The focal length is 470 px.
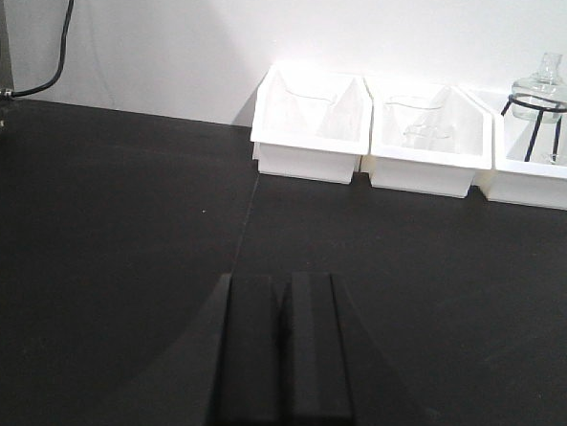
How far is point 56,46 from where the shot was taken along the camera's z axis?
0.79 metres

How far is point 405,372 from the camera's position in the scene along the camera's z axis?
357 millimetres

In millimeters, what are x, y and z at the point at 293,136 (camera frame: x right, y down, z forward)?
(12, -101, 620)

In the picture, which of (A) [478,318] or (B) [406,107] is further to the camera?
(B) [406,107]

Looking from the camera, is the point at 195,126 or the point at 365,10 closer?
the point at 365,10

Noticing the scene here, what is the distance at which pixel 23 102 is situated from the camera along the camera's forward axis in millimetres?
825

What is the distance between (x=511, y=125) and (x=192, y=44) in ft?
1.70

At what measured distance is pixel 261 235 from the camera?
20.01 inches

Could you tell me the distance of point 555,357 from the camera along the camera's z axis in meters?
0.39

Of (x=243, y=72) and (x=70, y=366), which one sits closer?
(x=70, y=366)

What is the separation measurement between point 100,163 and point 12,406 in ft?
1.29

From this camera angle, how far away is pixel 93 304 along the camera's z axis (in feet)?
1.26

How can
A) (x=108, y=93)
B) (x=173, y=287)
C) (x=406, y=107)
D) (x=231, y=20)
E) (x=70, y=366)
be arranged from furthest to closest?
1. (x=108, y=93)
2. (x=231, y=20)
3. (x=406, y=107)
4. (x=173, y=287)
5. (x=70, y=366)

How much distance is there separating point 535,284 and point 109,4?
0.73 m

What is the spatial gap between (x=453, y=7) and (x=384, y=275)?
0.50 meters

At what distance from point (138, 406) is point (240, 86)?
2.585 feet

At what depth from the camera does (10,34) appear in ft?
2.57

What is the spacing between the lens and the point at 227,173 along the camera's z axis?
64.4 centimetres

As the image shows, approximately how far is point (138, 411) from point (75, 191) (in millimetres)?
533

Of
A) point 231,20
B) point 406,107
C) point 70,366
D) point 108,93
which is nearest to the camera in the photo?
point 70,366

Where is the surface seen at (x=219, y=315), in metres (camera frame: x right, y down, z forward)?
(-0.013, 0.021, 0.098)

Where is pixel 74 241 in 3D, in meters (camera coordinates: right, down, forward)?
(-0.202, 0.027, 0.461)

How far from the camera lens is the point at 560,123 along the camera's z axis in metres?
0.69
